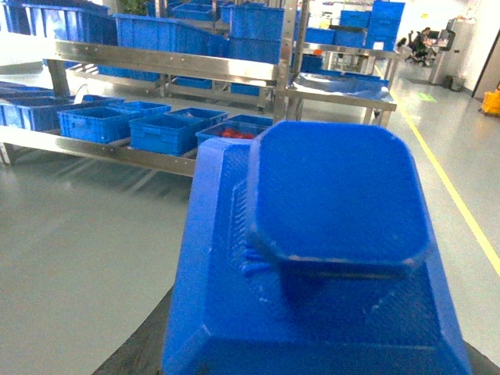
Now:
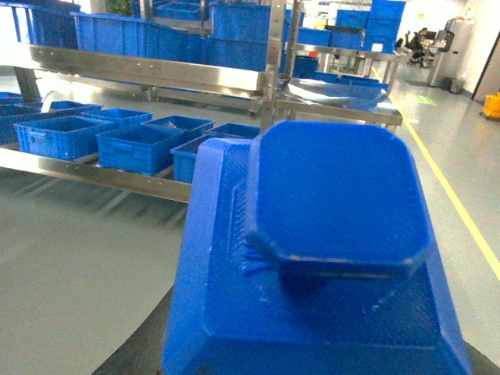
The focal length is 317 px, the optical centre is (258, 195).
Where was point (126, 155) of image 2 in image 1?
[155, 138]
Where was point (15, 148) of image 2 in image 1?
[57, 133]
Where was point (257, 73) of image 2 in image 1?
[272, 66]
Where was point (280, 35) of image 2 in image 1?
[292, 34]
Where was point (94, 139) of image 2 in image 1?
[126, 125]
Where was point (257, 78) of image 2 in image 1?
[272, 70]
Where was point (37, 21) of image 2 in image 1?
[84, 22]
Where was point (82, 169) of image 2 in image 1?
[116, 151]
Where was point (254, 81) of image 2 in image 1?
[269, 72]
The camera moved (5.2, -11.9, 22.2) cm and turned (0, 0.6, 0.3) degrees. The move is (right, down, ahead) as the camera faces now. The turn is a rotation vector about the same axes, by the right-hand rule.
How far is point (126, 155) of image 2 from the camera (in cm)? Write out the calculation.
Match in image 1: (155, 138)
Lens distortion: small
Corrected for the turn = (155, 138) rotated by (0, -0.6, -0.3) degrees = (151, 138)
Shift in x = 151 - 126 = 25 px
Pixels from centre = 151 - 258 = -107 px
Depth = (focal length × move right - pixels from centre × move ahead) / shift = (317 × 5.2 - (-107) × 22.2) / 25 = (1648.4 - (-2375.4)) / 25 = 4023.8 / 25 = 161.0 cm
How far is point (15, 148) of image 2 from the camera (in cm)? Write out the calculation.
Match in image 1: (57, 133)
Lens distortion: small
Corrected for the turn = (57, 133) rotated by (0, -0.6, -0.3) degrees = (52, 134)
Shift in x = 52 - 15 = 37 px
Pixels from centre = 52 - 258 = -206 px
Depth = (focal length × move right - pixels from centre × move ahead) / shift = (317 × 5.2 - (-206) × 22.2) / 37 = (1648.4 - (-4573.2)) / 37 = 6221.6 / 37 = 168.2 cm
